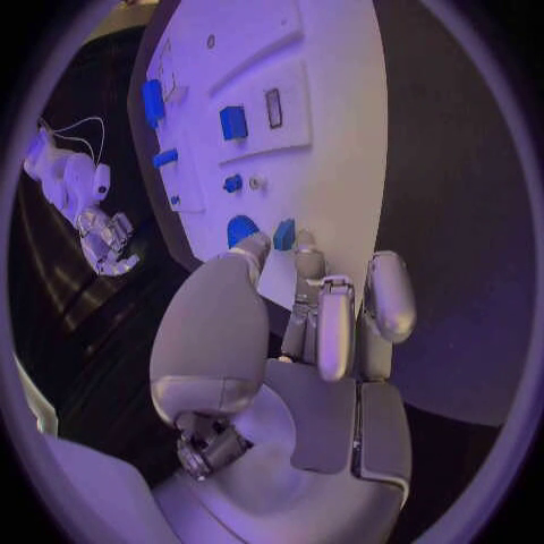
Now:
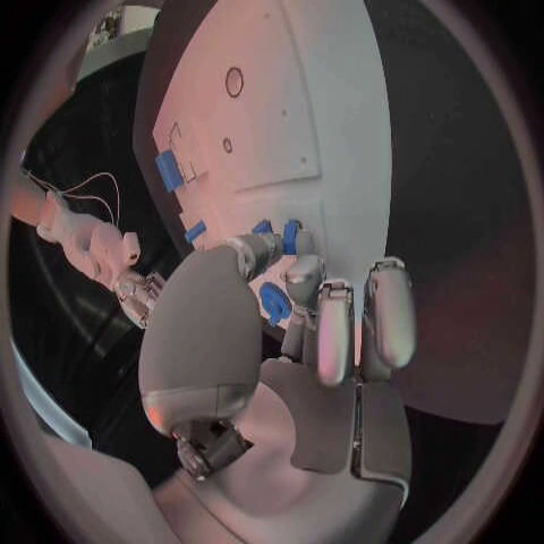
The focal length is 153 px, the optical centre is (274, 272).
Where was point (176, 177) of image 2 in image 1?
[158, 103]
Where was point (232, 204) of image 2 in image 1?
[206, 111]
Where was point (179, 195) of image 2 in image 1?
[159, 134]
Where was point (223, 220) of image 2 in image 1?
[196, 138]
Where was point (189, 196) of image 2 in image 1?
[168, 128]
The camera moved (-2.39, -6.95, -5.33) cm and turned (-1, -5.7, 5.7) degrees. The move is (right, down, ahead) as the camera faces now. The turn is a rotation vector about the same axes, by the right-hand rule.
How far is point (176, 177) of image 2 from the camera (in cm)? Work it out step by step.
Match in image 1: (158, 103)
Lens distortion: too large to triangulate
Depth by eye ≈ 22.0 cm
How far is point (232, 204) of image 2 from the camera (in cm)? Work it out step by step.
Match in image 1: (206, 111)
Lens distortion: too large to triangulate
Depth by eye ≈ 18.4 cm
